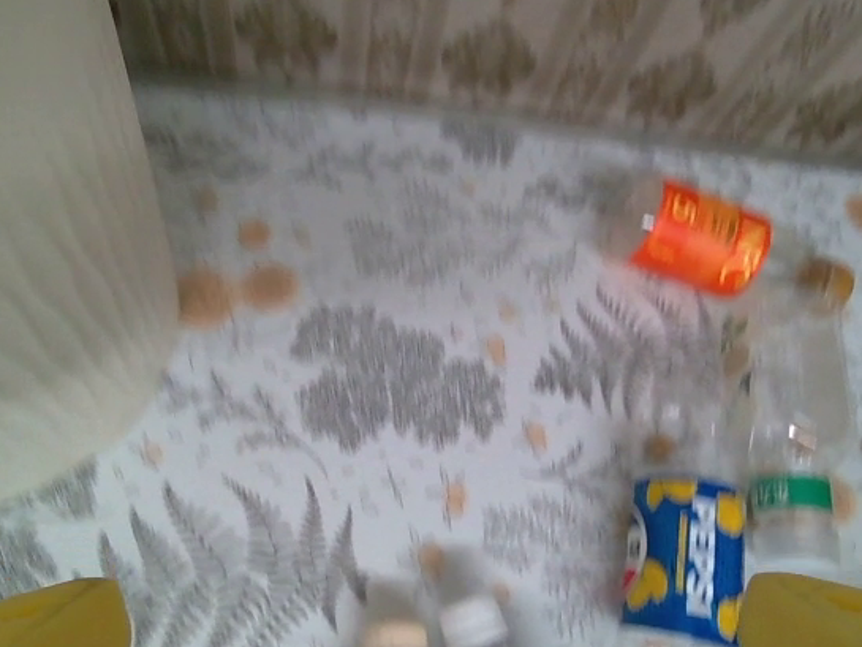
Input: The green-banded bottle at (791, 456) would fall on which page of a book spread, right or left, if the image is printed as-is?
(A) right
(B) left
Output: (A)
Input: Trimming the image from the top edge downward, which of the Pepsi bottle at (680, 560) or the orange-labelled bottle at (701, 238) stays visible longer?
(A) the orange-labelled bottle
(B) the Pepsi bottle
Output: (B)
